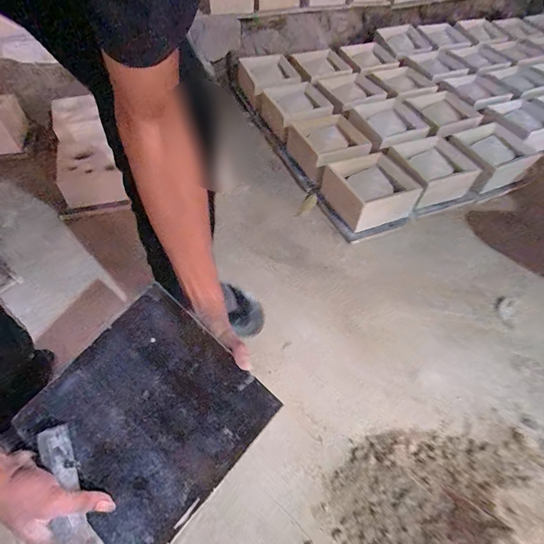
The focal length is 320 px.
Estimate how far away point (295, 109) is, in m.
1.150
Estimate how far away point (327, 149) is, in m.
1.029
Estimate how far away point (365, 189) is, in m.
0.905
